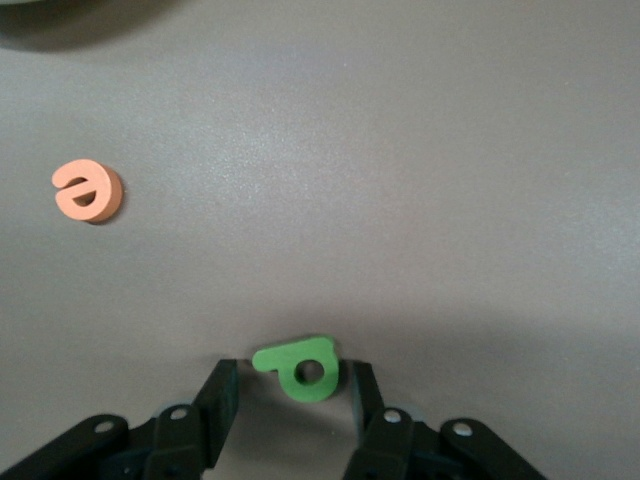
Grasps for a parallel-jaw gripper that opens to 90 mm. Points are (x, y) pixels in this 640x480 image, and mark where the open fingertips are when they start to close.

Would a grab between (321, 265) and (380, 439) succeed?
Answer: No

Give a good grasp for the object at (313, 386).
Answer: [[291, 311], [306, 425]]

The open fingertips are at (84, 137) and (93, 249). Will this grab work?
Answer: Yes

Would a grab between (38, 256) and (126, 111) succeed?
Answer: Yes

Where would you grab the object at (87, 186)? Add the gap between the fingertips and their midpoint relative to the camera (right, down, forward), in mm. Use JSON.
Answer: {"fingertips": [[80, 245], [105, 139]], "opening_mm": 47, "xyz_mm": [-100, -21, 166]}

